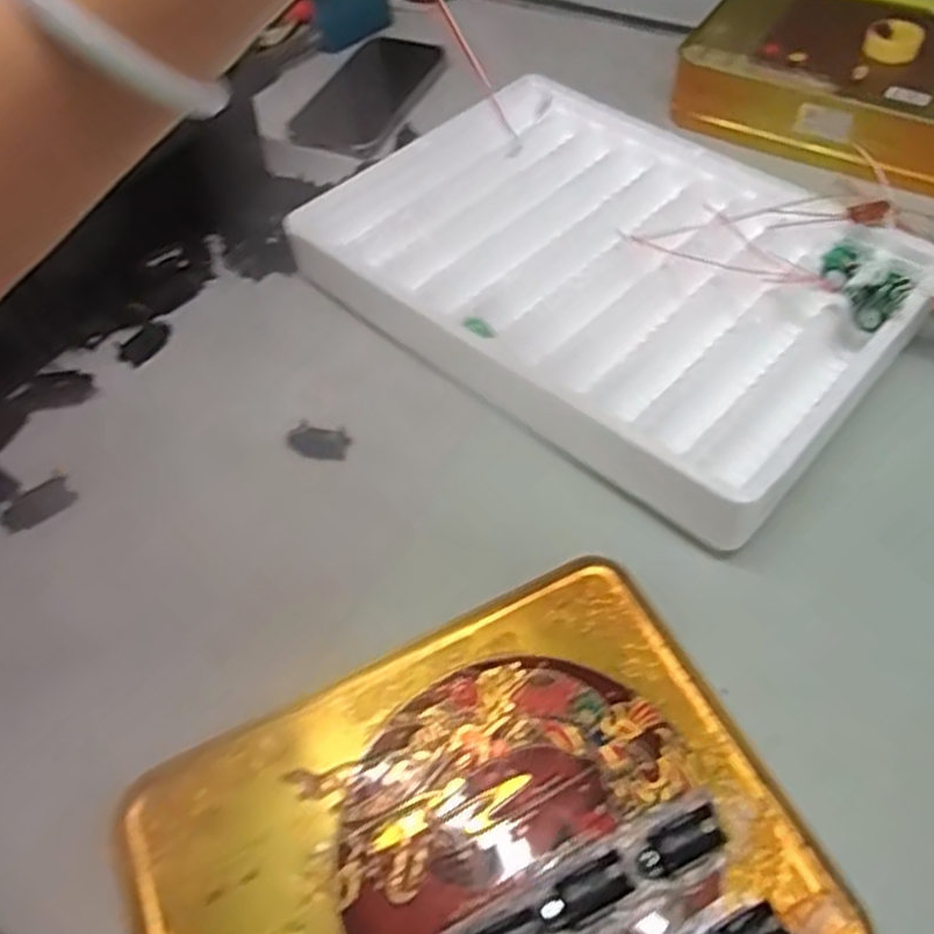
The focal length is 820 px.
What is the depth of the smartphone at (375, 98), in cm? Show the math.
Edge pixels: (422, 42), (319, 150)
Physical span across the view ≈ 12.7 cm
Span in the image = √((422 - 319)² + (150 - 42)²) = 149 px
Depth = focal length × physical span / span in the image = 820 × 12.7 / 149 = 69.9 cm
